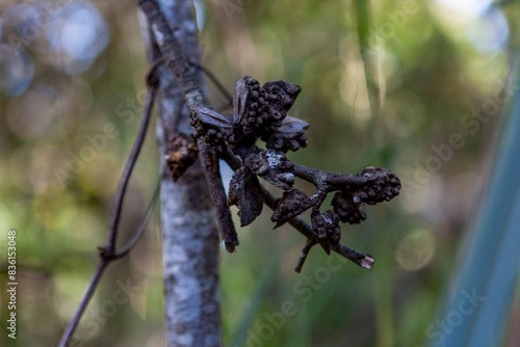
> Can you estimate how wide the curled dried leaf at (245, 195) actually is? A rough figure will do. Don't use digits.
One centimetre
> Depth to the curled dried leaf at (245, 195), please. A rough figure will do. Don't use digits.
Nineteen centimetres
